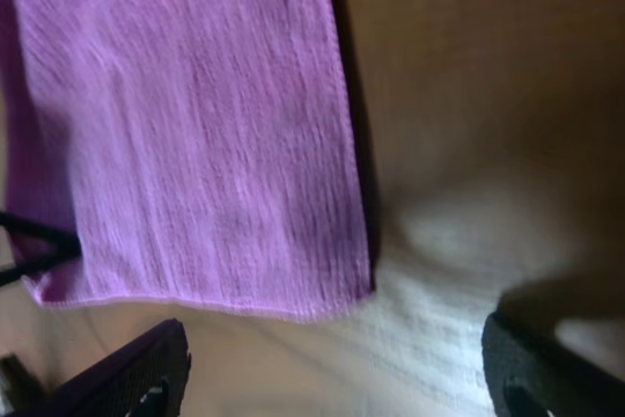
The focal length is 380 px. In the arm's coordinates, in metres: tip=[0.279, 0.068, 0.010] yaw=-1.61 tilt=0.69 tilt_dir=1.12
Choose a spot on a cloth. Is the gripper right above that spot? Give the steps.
Cloth: at (182, 146)
Going straight down, the gripper lands at: (383, 307)
Offset right in the picture ≈ -0.102 m
Offset up in the picture ≈ 0.048 m
Picture right, in the arm's axes = (cos(yaw), sin(yaw)) = (cos(-1.61), sin(-1.61)) = (-0.039, -0.999)
Picture up, in the arm's axes = (-sin(yaw), cos(yaw)) = (0.999, -0.039)
Move = offset right × picture right + offset up × picture up = -0.102 × (-0.039, -0.999) + 0.048 × (0.999, -0.039) = (0.052, 0.100) m
Goal = tip + move = (0.279, 0.068) + (0.052, 0.100) = (0.331, 0.168) m
Distance to move = √(0.052² + 0.100²) = 0.113 m
Lined up (within 0.02 m)? 0.113 ≥ 0.02, so no
